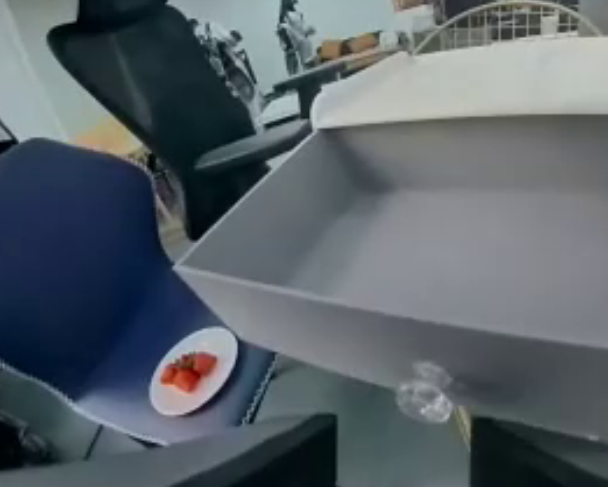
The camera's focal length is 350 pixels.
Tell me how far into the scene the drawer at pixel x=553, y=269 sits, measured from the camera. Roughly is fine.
approx. 0.13 metres
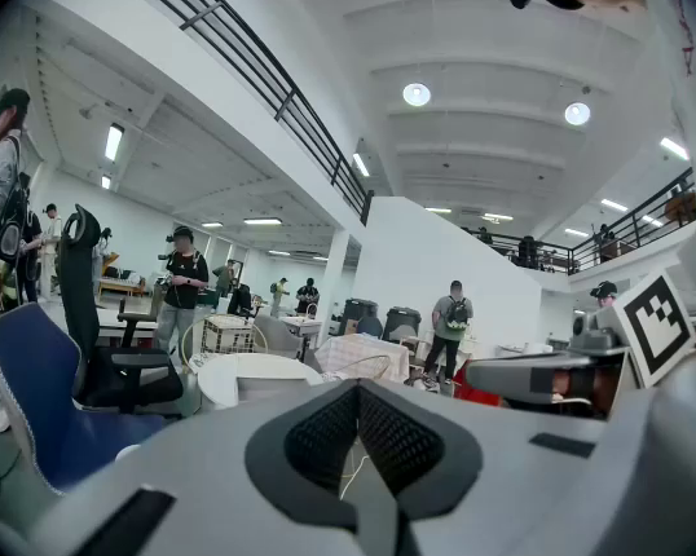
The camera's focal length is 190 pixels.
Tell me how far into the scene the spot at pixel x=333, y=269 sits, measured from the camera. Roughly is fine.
approx. 3.79 metres
